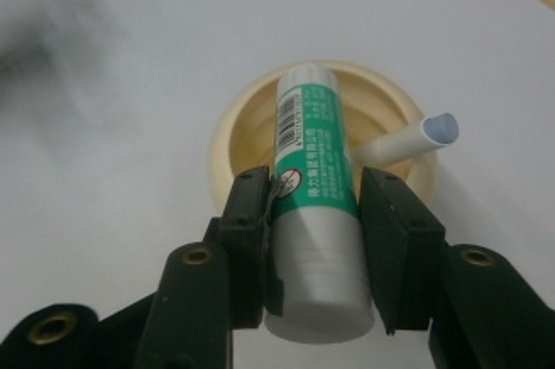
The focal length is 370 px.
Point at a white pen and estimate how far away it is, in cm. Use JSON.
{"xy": [413, 141], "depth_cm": 13.8}
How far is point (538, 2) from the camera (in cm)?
29.5
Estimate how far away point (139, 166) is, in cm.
27.3
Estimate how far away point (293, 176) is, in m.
0.095
